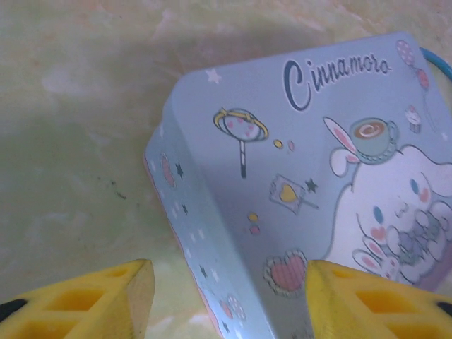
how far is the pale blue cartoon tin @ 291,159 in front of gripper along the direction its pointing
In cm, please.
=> Roughly 2.7 cm ahead of the tips.
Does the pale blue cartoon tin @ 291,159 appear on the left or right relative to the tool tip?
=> Right, that's it.
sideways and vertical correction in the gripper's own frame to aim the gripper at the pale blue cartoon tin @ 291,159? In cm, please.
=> Go 2.4 cm right and 2.4 cm up.
